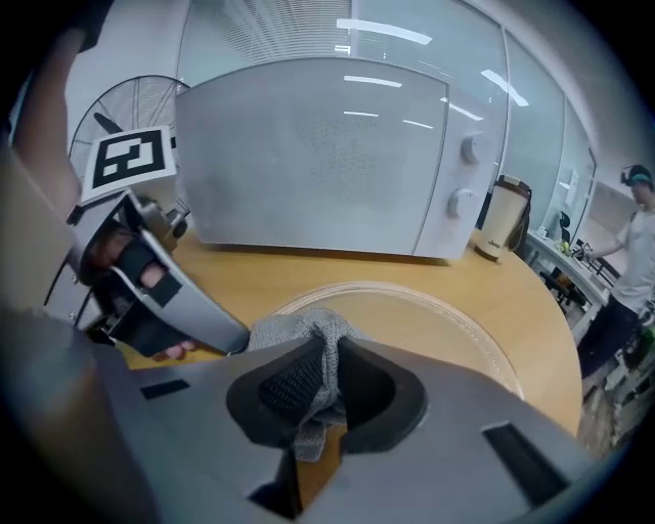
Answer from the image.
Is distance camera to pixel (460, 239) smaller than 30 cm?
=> yes
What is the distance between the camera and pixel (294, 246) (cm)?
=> 22.9 cm
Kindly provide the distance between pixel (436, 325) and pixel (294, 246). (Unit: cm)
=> 21.1 cm
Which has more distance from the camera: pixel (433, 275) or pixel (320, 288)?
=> pixel (433, 275)
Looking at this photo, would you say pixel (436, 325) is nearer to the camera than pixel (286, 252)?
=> yes
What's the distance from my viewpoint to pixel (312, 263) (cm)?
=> 22.8 cm
